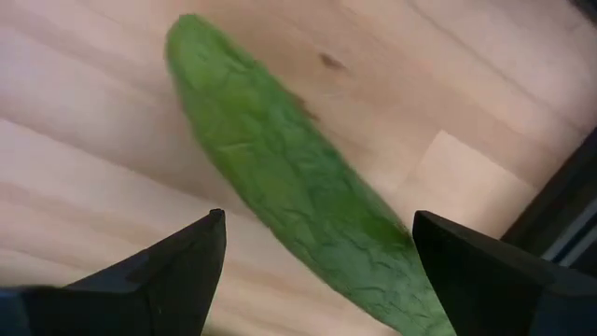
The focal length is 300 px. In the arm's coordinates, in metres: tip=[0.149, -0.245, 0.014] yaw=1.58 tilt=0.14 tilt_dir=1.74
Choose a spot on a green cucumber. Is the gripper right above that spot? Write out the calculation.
Green cucumber: pixel (290, 205)
Going straight down, the gripper lands at: (326, 222)
Error right in the image ~ -0.014 m
Error up in the image ~ 0.012 m
Image right, in the arm's axes = (cos(yaw), sin(yaw)) = (cos(1.58), sin(1.58)) = (-0.009, 1.000)
Image up, in the arm's axes = (-sin(yaw), cos(yaw)) = (-1.000, -0.009)
Move = error right * image right + error up * image up = -0.014 * (-0.009, 1.000) + 0.012 * (-1.000, -0.009) = (-0.012, -0.014) m
Goal = tip + move = (0.149, -0.245) + (-0.012, -0.014) = (0.137, -0.259) m
Length of the move = sqrt((-0.012)**2 + (-0.014)**2) = 0.018 m
Lined up (within 0.02 m)? 0.018 < 0.02, so yes
